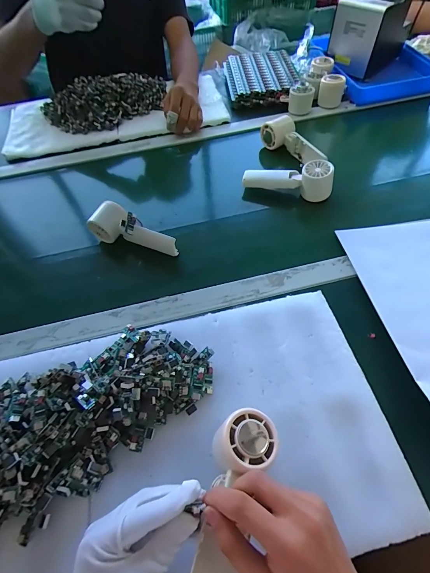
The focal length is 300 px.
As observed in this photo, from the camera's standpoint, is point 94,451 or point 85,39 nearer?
point 94,451

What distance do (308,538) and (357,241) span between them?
411 mm

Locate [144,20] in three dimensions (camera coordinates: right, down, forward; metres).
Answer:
(-0.197, -0.745, 0.834)

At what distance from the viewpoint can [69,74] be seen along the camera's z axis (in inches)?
27.60

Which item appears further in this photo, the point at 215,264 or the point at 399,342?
the point at 215,264

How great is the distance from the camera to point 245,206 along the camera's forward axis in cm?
57.2

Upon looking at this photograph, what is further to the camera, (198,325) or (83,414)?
(198,325)

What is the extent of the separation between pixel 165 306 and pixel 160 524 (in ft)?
0.888

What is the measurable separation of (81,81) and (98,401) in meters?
0.733

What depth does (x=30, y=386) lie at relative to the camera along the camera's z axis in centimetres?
34.4

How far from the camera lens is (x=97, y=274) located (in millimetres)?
559

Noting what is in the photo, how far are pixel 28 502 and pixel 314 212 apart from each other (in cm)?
59.3

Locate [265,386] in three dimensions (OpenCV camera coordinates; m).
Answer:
(0.061, 0.121, 0.360)

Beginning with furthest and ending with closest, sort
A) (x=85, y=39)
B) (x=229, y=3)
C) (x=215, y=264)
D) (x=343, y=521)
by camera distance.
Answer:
(x=229, y=3) → (x=85, y=39) → (x=215, y=264) → (x=343, y=521)

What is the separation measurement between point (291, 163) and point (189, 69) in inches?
13.96

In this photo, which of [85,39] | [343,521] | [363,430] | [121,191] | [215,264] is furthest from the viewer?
[121,191]

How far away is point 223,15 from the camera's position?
6.463 ft

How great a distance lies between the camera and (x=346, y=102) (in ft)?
2.414

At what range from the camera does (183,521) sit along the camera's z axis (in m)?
0.247

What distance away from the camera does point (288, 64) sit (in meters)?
0.793

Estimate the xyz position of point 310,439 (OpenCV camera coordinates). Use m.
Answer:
(0.105, 0.169, 0.327)

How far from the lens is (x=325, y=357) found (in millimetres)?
378

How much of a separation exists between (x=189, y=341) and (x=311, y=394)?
162mm
